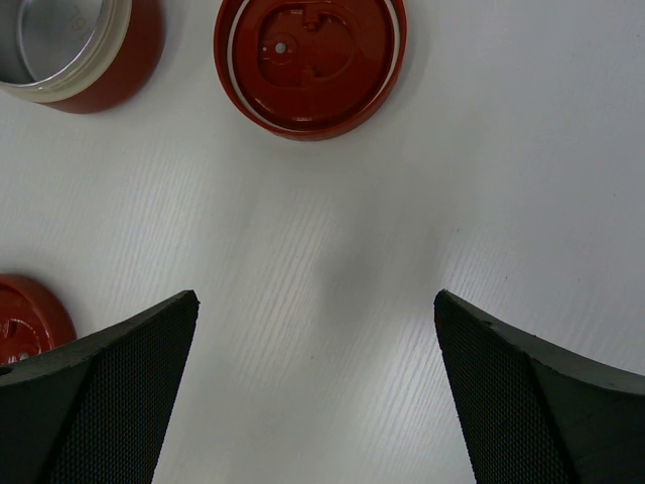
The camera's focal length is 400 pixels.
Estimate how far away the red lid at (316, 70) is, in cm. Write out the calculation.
Physical size ≈ 11.4 cm
Edge pixels: (217, 70), (399, 70)
Size in the image = 399 − 217 = 182 px
Depth = focal length × physical size / size in the image = 400 × 11.4 / 182 = 25.1 cm
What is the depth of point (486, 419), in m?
0.105
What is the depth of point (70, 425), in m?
0.075
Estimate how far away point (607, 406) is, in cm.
6.1
